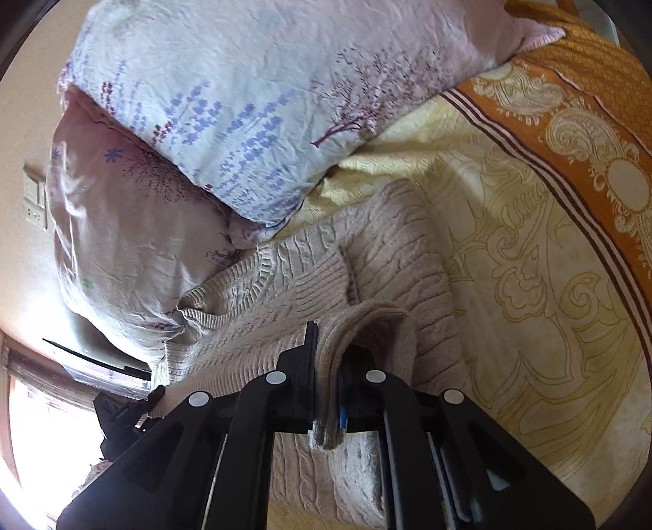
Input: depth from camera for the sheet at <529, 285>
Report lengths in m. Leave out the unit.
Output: 0.092
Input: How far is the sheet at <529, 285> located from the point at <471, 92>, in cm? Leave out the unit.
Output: 15.0
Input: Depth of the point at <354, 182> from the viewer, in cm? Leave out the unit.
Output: 21.0
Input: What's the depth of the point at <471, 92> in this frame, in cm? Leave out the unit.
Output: 13.5
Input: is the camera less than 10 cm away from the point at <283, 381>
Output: yes
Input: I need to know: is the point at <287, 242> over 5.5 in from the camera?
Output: yes
